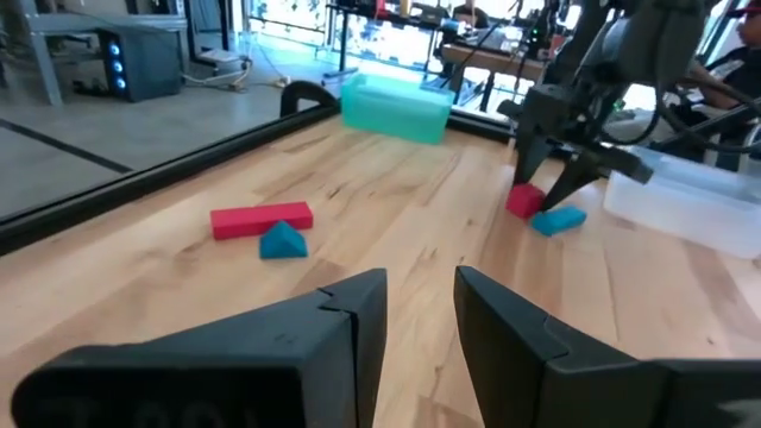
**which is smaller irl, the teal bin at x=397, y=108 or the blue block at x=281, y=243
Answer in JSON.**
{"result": "blue block"}

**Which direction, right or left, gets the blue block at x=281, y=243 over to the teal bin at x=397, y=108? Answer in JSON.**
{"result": "right"}

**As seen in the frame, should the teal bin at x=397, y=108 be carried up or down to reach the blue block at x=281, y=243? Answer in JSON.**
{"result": "down"}

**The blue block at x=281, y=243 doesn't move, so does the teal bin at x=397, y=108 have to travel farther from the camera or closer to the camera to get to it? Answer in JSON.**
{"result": "closer"}

